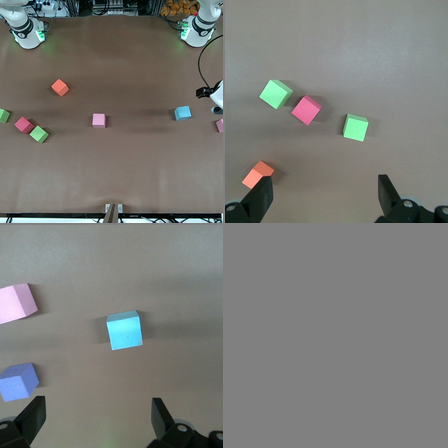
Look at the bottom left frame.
Q: if the hand moves 100 millimetres straight ahead, does it still fall short of the purple block at [17, 382]
A: yes
Q: Estimate the left/right move needed to align the gripper with the purple block at [17, 382]. I need it in millimetres. Roughly is fine. Say it as you would aloud.
A: left by one hundred ninety-three millimetres
